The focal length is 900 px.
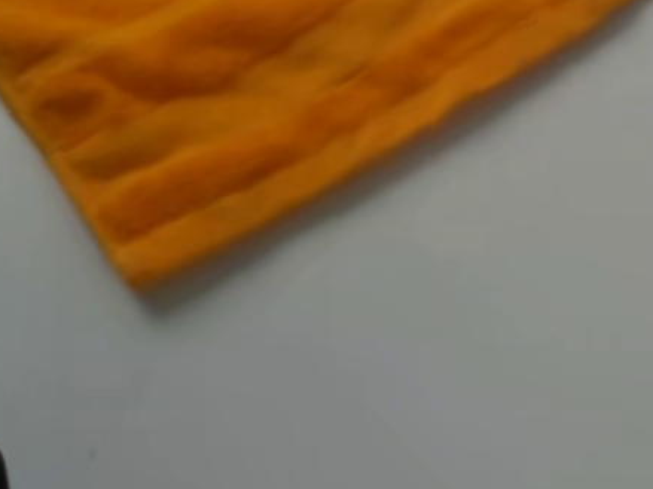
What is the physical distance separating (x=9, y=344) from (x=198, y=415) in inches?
2.81

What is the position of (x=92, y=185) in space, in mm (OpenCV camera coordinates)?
(-88, -22, 344)

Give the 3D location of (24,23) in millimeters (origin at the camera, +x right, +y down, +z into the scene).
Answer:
(-117, -86, 355)

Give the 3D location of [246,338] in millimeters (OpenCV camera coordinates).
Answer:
(-30, 35, 337)

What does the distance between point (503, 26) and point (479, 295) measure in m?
0.120

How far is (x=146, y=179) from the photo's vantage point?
0.344 metres

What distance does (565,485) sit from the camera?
0.338 m

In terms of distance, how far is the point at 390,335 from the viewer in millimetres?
345

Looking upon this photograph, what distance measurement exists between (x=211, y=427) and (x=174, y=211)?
0.082 m

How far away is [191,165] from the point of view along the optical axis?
34.8 centimetres

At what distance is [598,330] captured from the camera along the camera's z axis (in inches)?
14.03

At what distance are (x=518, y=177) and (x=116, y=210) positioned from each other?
160mm

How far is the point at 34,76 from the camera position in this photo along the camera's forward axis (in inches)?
13.83

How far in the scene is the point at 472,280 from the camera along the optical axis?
0.355 meters

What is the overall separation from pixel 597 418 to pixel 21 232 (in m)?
0.227

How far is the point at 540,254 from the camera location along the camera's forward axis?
36.2cm

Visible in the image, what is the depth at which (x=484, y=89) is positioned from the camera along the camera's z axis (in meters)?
0.376

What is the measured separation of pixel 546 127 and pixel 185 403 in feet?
0.608
